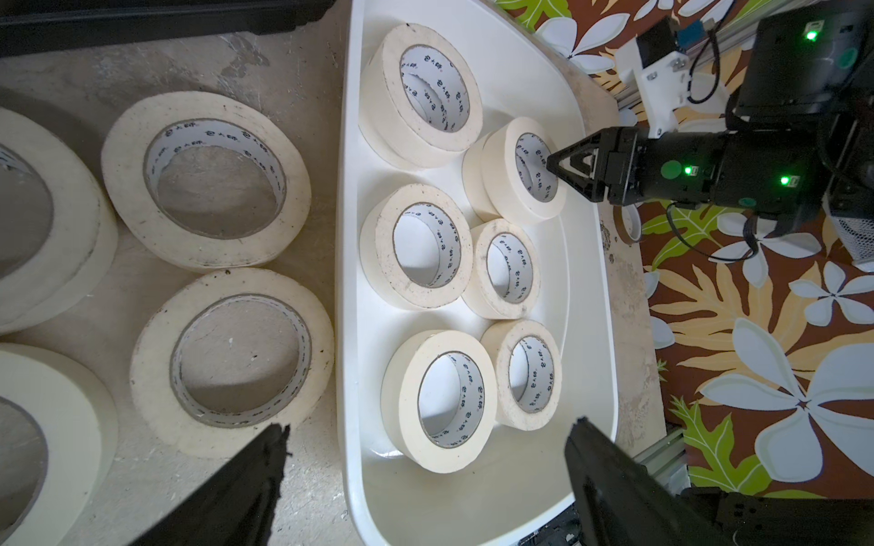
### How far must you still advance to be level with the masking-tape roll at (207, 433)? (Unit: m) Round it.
Roughly 0.06 meters ahead of the tips.

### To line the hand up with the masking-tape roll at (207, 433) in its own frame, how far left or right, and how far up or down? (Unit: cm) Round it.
The gripper should go 14 centimeters left and 8 centimeters down.

